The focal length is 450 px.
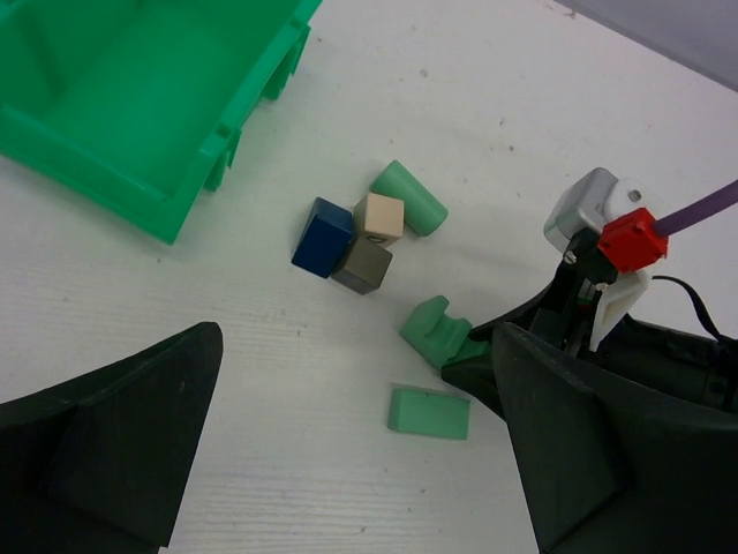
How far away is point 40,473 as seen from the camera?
7.2 centimetres

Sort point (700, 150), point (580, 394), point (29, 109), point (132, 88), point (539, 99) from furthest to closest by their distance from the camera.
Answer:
point (700, 150), point (539, 99), point (132, 88), point (29, 109), point (580, 394)

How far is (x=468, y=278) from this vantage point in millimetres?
375

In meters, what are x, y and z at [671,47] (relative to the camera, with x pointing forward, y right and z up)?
(0.582, 0.387, 0.305)

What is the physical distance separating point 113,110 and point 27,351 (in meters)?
0.16

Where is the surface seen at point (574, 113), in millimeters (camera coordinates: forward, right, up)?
(475, 211, 178)

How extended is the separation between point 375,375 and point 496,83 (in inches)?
12.11

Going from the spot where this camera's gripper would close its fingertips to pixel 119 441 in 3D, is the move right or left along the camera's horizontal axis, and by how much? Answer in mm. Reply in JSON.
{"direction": "left", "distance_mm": 46}

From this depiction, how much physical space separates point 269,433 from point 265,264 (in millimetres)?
111

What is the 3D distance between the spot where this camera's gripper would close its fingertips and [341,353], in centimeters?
17.2

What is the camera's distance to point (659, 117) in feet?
1.76

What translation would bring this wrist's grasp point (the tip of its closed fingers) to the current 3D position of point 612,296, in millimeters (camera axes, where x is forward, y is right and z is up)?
(66, 122, 17)

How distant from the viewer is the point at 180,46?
0.32 m

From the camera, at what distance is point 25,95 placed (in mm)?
247

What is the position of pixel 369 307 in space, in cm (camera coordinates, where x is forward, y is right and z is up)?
(33.4, -0.5, -2.0)

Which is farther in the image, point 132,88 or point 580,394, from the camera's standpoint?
point 132,88

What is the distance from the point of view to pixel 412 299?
0.35 m

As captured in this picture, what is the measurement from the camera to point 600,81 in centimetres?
50.5

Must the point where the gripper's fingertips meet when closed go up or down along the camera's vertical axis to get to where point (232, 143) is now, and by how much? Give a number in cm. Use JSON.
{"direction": "up", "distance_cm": 9.9}

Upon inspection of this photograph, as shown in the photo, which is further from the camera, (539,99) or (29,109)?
(539,99)

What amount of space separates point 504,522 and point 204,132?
1.185 ft

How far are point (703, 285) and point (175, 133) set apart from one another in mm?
553

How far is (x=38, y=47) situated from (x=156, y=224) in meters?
0.11

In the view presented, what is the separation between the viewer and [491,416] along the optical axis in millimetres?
355

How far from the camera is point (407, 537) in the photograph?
30.7cm

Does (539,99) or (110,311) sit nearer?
(110,311)

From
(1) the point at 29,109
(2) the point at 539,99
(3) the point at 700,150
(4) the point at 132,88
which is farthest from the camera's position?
(3) the point at 700,150
